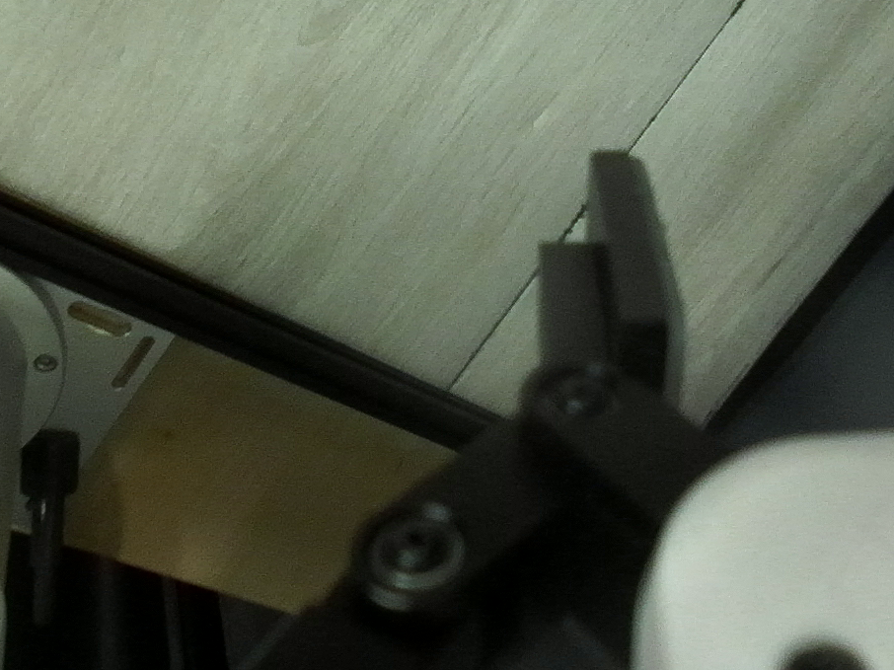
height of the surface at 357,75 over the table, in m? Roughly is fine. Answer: Its height is 0.00 m.
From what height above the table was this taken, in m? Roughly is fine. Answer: It's 0.44 m up.
